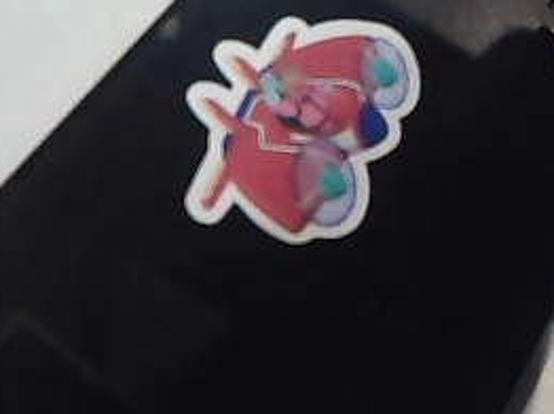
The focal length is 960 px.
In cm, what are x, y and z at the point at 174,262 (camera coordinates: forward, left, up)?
(13.2, 1.4, -0.8)

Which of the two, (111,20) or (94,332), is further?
(111,20)

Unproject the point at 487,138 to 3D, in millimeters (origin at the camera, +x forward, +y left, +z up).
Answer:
(163, -35, 11)

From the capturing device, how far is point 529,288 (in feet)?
0.516

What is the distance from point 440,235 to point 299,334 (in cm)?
3.1

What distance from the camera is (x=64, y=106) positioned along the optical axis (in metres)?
0.163

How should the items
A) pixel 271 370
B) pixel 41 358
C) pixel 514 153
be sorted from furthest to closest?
pixel 514 153 > pixel 271 370 > pixel 41 358

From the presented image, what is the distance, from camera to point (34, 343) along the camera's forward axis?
0.113m

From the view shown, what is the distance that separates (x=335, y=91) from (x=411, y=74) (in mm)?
15

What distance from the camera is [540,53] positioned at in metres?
0.173

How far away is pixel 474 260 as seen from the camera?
6.07 inches

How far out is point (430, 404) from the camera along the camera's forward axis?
14.3 cm

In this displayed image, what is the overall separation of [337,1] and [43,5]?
2.04 inches

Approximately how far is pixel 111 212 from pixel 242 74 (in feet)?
0.105

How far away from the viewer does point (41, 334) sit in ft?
0.381

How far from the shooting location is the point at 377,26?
16.1cm

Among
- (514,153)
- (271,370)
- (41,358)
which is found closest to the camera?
(41,358)

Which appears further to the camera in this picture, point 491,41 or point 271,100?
point 491,41

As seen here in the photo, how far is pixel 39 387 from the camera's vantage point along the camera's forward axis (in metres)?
0.111

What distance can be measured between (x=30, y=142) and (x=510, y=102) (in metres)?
0.082

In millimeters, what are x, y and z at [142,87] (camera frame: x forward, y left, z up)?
(140, 20, 18)
